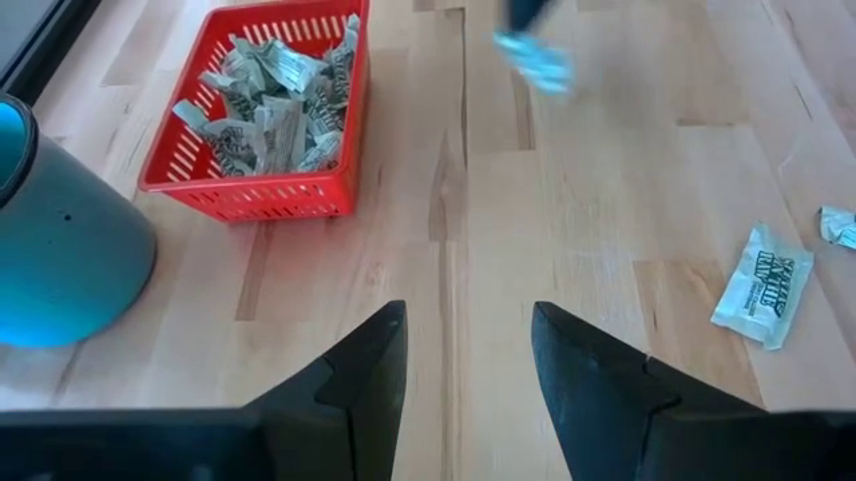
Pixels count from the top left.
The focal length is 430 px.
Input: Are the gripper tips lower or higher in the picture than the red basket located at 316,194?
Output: The gripper tips are lower in the picture.
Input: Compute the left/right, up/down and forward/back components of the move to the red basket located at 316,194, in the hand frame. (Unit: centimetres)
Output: To touch the red basket located at 316,194, the robot must shift its gripper 7 cm left, 0 cm up and 13 cm forward.
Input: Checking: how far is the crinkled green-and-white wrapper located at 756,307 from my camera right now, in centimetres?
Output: The depth of the crinkled green-and-white wrapper located at 756,307 is 21 cm.
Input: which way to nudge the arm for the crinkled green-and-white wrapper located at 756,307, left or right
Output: Aligning the TCP with the crinkled green-and-white wrapper located at 756,307 requires a shift to the right.
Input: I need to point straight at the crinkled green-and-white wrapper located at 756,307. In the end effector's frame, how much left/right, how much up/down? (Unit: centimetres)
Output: To line the gripper up with the crinkled green-and-white wrapper located at 756,307 in its own frame, it should move 15 cm right and 4 cm down.
